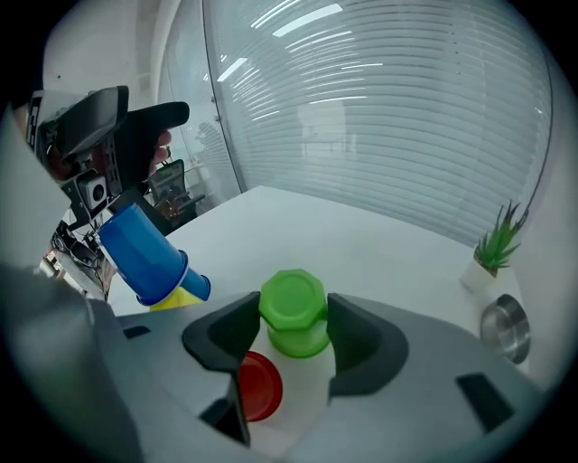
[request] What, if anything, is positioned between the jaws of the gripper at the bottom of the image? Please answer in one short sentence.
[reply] A green, cup-like object is positioned between the jaws of the gripper.
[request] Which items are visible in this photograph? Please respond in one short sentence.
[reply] The photograph shows colored cups, a potted plant, a metal bowl, a white table, window blinds and robotic gripper parts.
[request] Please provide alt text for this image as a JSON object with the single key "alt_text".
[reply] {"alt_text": "Wide-angle view from a gripper camera of a white table with colorful objects and a small potted plant in front of glass with blinds."}
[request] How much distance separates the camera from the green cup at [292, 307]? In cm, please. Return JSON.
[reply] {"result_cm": 8.0}
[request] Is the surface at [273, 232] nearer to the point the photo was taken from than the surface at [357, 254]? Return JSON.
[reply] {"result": false}
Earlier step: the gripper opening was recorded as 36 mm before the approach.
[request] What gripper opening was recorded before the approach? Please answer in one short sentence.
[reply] The recorded gripper opening was 36 mm.
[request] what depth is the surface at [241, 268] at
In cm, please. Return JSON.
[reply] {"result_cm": 20.5}
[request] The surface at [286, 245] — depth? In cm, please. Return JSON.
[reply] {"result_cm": 23.2}
